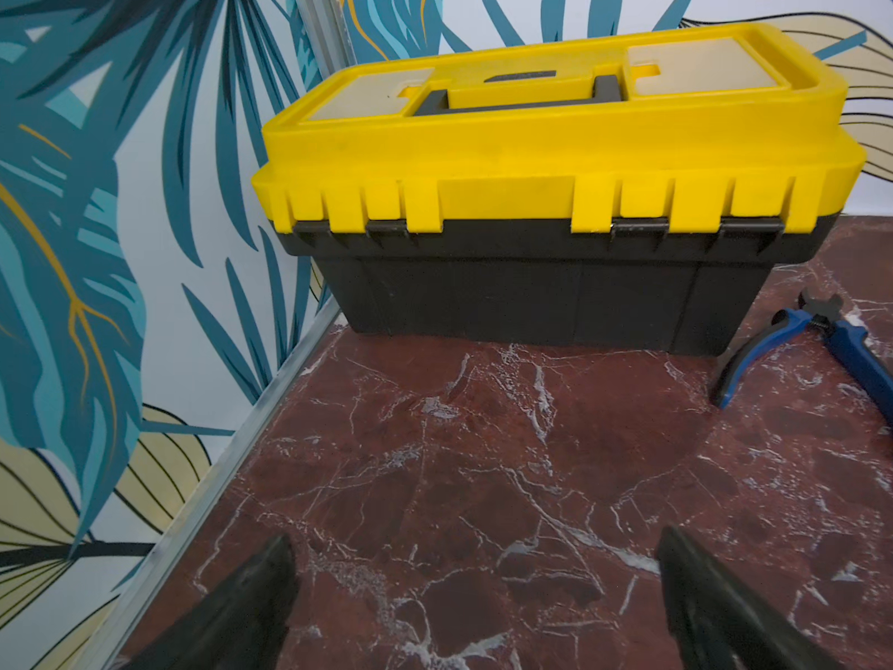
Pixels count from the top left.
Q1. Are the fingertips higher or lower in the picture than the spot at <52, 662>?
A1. Higher

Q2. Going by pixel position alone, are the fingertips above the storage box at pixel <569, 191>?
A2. Nope

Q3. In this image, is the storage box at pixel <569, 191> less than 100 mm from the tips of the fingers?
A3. Nope

